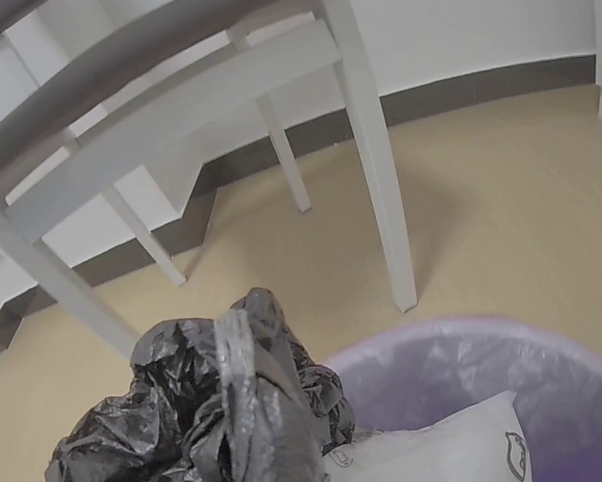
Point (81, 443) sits two inches from the camera.
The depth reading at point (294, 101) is thirty-six inches.
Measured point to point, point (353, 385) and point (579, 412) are five inches apart.
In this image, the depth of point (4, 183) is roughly nine inches.
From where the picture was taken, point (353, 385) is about seven inches away.
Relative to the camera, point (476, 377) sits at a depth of seven inches.
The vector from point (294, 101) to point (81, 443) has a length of thirty-eight inches.
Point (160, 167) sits thirty-one inches from the camera.
